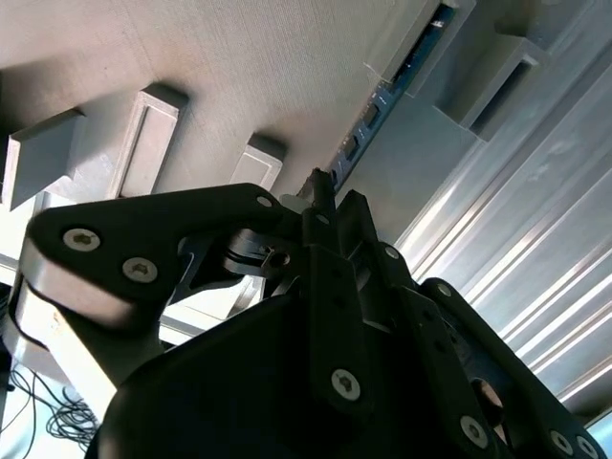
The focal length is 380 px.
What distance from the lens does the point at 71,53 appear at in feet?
0.50

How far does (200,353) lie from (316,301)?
2.6 cm

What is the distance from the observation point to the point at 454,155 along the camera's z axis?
17.4 centimetres

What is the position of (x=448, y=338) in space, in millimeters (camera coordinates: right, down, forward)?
(35, 27, 91)

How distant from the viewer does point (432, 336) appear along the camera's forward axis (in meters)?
0.09

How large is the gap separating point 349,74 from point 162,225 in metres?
0.11

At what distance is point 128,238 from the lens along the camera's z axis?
80mm

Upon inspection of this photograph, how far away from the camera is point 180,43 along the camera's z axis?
15.0cm

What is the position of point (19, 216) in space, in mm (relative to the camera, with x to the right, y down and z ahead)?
(-153, -5, 201)

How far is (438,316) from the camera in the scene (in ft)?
0.32

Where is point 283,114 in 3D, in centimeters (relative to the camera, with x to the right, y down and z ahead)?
(-0.9, -4.9, 16.4)

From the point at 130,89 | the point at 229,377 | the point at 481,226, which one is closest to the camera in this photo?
the point at 229,377

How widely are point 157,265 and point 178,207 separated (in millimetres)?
23

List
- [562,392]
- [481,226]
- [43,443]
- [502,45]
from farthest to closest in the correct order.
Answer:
[43,443]
[562,392]
[481,226]
[502,45]

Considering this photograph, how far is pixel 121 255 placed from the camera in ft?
0.25

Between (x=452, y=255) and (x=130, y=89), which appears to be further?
(x=452, y=255)

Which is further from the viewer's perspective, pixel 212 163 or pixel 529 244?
pixel 529 244

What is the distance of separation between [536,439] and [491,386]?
0.02m

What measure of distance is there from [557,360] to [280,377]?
0.850ft

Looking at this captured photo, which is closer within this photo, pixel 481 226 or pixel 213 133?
pixel 213 133

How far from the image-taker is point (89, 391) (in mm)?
69

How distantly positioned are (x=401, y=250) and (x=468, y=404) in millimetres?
137

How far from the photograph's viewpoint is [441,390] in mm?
73
